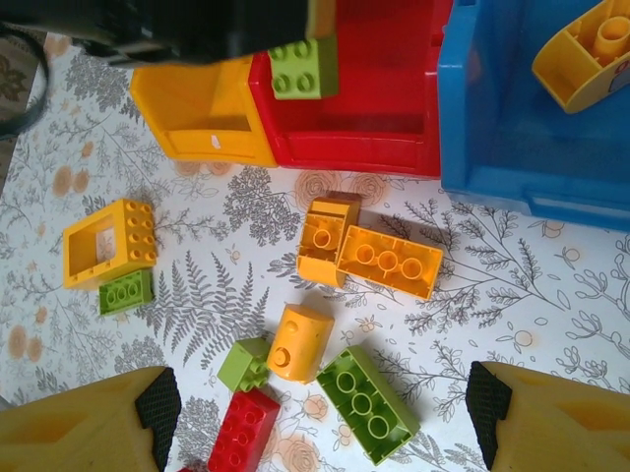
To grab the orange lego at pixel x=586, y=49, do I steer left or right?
right
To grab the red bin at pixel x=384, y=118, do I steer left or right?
right
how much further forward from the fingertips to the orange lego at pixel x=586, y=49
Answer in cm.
14.8
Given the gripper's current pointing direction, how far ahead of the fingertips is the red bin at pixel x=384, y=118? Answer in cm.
21.9
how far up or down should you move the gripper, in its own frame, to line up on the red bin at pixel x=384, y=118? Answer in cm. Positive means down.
-3.1
